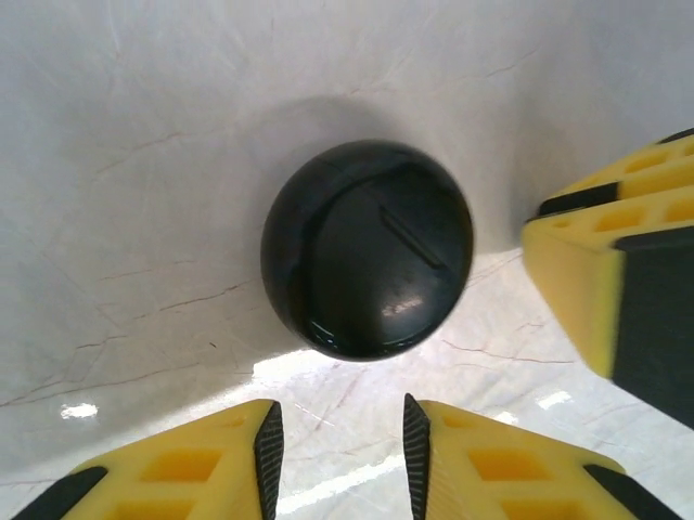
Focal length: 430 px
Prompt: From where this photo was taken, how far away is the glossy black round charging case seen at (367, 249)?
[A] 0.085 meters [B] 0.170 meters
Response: [A] 0.085 meters

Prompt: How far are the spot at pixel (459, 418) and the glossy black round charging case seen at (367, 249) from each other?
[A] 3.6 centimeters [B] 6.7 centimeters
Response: [A] 3.6 centimeters

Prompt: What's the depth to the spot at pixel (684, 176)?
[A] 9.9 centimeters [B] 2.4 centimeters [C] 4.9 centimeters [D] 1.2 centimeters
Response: [A] 9.9 centimeters

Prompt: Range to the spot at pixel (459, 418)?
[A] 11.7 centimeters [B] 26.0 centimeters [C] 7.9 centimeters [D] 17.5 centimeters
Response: [C] 7.9 centimeters

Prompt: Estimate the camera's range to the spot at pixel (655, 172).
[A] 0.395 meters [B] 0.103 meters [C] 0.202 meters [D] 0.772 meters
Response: [B] 0.103 meters

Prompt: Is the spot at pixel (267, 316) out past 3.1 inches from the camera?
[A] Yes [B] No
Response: [A] Yes

